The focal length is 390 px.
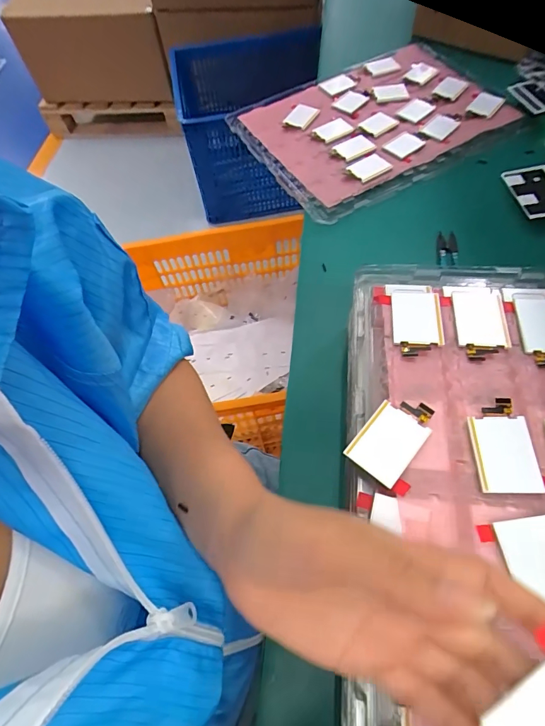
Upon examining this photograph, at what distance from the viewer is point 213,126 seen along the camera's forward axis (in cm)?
127.6

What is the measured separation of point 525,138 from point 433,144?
0.456 feet

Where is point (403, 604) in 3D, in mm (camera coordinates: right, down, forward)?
(58, 107, 174)

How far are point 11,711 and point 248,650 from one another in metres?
0.252

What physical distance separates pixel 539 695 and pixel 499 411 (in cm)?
14.8

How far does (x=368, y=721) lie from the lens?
0.201 meters

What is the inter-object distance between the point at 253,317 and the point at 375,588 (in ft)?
2.866

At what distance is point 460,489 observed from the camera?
0.777ft

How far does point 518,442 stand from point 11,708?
271 millimetres

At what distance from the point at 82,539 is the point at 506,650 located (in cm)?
18.7

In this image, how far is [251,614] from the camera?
0.181 meters

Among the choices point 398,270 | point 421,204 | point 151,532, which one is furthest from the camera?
point 421,204

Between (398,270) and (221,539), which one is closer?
(221,539)

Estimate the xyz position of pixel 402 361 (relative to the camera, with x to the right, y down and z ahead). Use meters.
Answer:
(0.092, -0.001, 0.278)

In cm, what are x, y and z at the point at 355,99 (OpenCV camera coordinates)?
(12.2, -39.0, 57.8)

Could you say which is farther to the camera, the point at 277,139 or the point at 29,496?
the point at 277,139

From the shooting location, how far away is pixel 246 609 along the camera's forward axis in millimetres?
181

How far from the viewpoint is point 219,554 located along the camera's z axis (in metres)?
0.186

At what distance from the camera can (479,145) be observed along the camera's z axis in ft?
1.707

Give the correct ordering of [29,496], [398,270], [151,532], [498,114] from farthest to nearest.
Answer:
[498,114]
[398,270]
[151,532]
[29,496]

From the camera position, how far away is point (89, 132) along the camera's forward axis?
1.675 meters

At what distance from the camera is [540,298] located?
296mm

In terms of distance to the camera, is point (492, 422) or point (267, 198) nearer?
point (492, 422)
